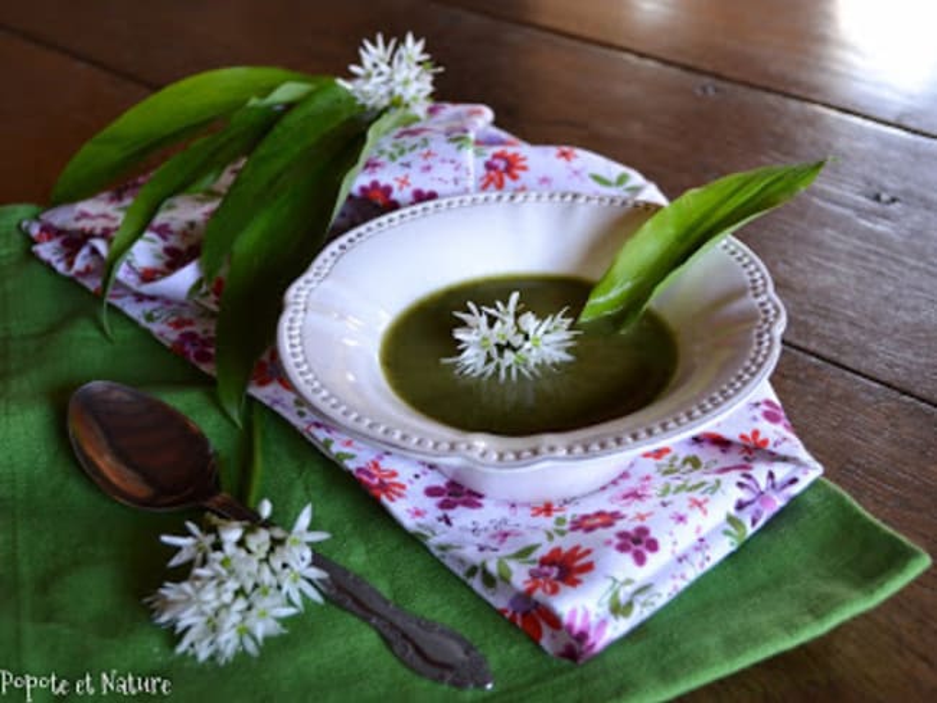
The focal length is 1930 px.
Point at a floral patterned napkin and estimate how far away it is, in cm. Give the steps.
Pixel: (457, 525)
Edges: (129, 185), (717, 559)
Size in pixels = sqrt((717 - 129)^2 + (559 - 185)^2) = 697 px
True size: about 29.7 cm
Depth = focal length * true size / size in pixels = 1930 * 29.7 / 697 = 82.2 cm
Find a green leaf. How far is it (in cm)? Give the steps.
Pixel: (278, 255)
Edges: (218, 396), (353, 114)
Size in pixels = sqrt((353 - 218)^2 + (396 - 114)^2) = 313 px
True size: about 15.3 cm
Depth = focal length * true size / size in pixels = 1930 * 15.3 / 313 = 94.3 cm
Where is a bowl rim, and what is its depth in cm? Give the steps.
Pixel: (536, 442)
Edges: (277, 343), (774, 365)
Size in pixels = sqrt((774 - 277)^2 + (365 - 343)^2) = 497 px
True size: about 20.0 cm
Depth = focal length * true size / size in pixels = 1930 * 20.0 / 497 = 77.7 cm
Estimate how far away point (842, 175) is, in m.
1.044
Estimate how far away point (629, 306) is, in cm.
86.9
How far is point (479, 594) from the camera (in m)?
0.786
